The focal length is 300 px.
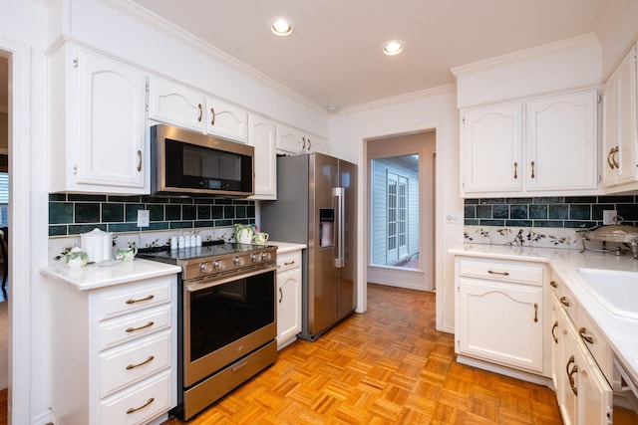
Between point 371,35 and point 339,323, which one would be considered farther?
point 339,323

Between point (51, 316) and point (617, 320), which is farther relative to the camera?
point (51, 316)

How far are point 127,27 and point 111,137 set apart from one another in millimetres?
698

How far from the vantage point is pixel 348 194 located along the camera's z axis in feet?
10.7

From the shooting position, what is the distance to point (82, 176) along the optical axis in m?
1.64

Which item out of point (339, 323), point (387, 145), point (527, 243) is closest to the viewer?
point (527, 243)

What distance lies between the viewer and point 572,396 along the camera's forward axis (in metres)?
1.37

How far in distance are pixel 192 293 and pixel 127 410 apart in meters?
0.63

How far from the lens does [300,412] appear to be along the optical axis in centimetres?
184

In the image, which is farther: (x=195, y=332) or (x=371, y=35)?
(x=371, y=35)

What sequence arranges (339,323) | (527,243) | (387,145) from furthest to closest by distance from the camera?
1. (387,145)
2. (339,323)
3. (527,243)

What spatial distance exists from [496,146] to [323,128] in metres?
1.93

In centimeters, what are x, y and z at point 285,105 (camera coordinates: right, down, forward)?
(-34, -110, 308)

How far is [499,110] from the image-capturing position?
248cm

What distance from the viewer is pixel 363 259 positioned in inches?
142

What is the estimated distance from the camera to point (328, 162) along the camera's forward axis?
2947 mm

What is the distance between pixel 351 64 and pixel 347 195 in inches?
50.2

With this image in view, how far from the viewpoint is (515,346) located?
212cm

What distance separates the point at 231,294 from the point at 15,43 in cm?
186

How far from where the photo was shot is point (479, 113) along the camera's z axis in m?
2.57

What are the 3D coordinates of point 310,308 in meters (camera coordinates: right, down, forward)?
(-0.08, 0.90, 2.82)

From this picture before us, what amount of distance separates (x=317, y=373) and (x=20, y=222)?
2090 millimetres

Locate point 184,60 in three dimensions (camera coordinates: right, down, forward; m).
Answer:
(-0.96, -1.09, 2.16)
